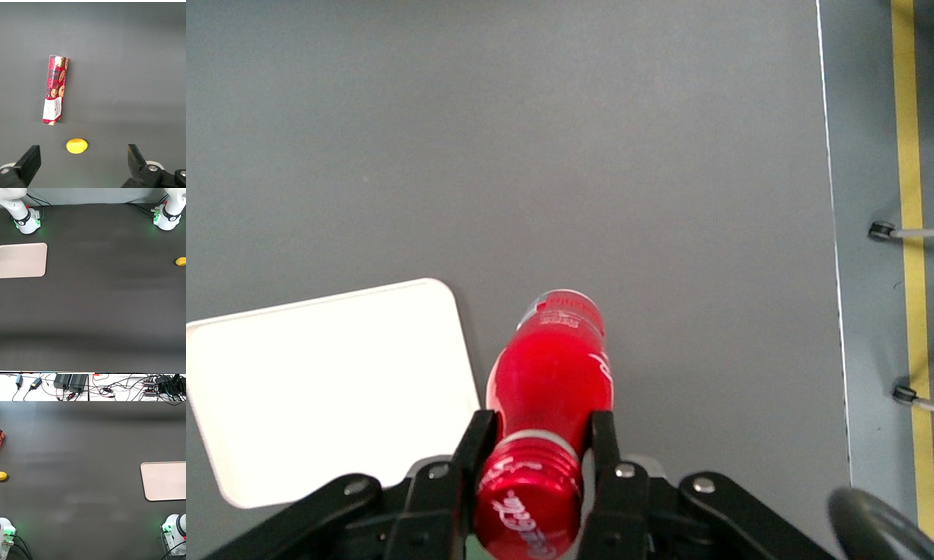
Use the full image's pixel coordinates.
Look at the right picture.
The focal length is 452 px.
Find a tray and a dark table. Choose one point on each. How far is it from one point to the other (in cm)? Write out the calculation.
Tray: at (327, 372), depth ~ 58.5 cm
Dark table: at (654, 175), depth ~ 53.6 cm
Difference in the image plane ~ 48.5 cm
Depth difference = 58.5 - 53.6 = 4.9 cm
Distance = sqrt(difference in the image plane**2 + depth difference**2) = sqrt(48.5**2 + 4.9**2) = 48.7 cm
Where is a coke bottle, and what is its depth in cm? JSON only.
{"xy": [546, 397], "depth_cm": 14.0}
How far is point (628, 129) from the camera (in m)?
0.53
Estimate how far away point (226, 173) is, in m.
0.55
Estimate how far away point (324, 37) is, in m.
0.52
